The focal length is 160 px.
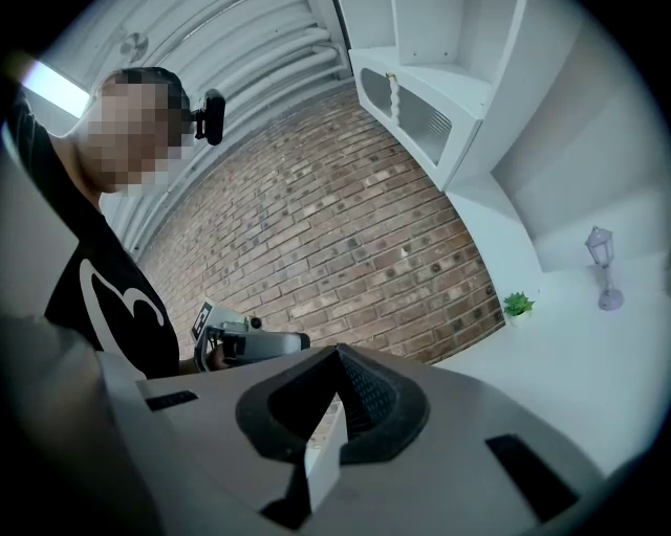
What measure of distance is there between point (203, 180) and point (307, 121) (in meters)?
1.016

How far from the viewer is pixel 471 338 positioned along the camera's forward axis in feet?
1.575

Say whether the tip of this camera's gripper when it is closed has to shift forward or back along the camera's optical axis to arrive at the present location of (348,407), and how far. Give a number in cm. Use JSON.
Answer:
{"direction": "back", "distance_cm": 2.0}

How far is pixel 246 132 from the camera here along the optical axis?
99.1cm

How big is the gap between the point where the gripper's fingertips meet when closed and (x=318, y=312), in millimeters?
559

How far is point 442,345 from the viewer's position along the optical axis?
0.507 m

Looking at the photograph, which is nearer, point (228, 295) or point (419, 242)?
point (419, 242)

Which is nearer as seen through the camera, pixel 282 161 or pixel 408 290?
pixel 408 290

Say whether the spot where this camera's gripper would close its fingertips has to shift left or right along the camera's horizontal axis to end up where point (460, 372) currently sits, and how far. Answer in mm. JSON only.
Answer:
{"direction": "right", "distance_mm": 335}

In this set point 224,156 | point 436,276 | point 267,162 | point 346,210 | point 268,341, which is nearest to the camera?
point 268,341

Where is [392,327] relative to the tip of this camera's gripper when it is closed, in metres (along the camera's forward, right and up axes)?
(0.460, 0.222, -0.174)

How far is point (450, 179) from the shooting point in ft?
1.309

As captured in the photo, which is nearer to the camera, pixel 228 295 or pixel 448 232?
pixel 448 232

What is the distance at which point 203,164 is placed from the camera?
105.7cm

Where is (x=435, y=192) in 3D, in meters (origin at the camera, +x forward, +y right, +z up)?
(0.588, 0.432, 0.330)

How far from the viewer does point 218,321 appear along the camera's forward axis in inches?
7.24

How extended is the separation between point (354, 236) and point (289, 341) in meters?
0.554

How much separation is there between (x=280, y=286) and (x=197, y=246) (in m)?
0.805

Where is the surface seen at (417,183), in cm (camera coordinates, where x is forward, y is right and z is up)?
(61.2, 36.1, 37.4)

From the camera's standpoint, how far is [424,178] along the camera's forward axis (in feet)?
1.993

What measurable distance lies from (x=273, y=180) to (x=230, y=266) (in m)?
0.550

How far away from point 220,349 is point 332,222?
0.617 metres

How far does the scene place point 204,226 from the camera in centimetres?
92.7

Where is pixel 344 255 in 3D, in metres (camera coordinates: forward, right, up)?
(0.650, 0.033, 0.049)

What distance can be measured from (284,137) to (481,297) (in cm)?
139.7

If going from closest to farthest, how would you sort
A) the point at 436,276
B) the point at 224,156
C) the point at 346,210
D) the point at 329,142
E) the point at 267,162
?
the point at 436,276 < the point at 346,210 < the point at 329,142 < the point at 267,162 < the point at 224,156

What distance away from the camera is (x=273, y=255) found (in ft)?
2.418
